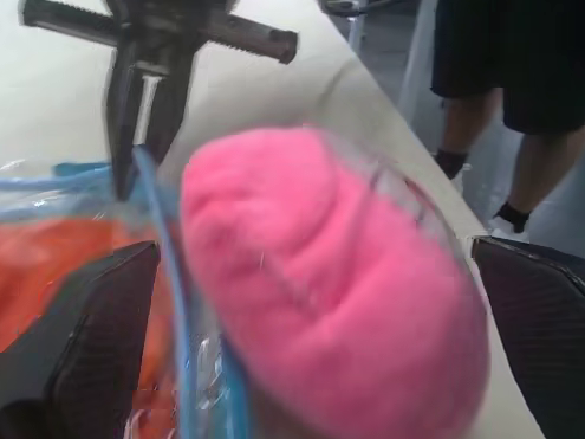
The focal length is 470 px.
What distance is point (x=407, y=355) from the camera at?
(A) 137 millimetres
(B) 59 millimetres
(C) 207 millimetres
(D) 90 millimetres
D
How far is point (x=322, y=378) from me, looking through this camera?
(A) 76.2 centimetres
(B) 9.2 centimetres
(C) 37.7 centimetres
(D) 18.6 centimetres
B
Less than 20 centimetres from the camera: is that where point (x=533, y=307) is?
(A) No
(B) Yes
B
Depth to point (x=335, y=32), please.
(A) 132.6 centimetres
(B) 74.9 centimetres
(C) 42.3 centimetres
C
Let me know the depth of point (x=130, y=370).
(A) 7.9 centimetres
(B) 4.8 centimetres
A
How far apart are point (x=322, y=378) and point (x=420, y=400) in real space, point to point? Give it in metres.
0.019 metres
